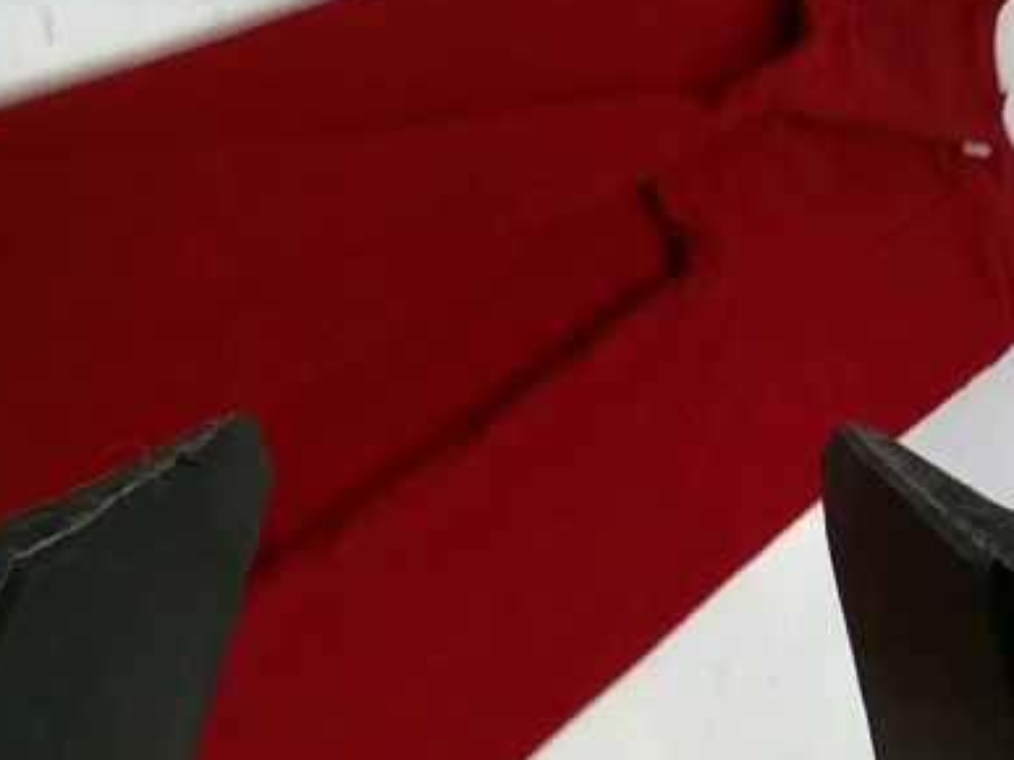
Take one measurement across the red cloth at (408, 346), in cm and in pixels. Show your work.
True size ≈ 23.9 cm
Edge pixels: (292, 14), (544, 736)
Size in pixels = √((544 − 292)² + (736 − 14)²) = 765 px
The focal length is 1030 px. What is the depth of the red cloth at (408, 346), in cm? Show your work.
Distance = focal length × true size ÷ size in pixels = 1030 × 23.9 ÷ 765 = 32.2 cm
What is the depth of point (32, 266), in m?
0.237
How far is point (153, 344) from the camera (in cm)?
25.5
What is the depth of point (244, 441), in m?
0.147
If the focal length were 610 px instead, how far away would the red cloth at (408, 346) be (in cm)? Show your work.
Distance = focal length × true size ÷ size in pixels = 610 × 23.9 ÷ 765 = 19.1 cm
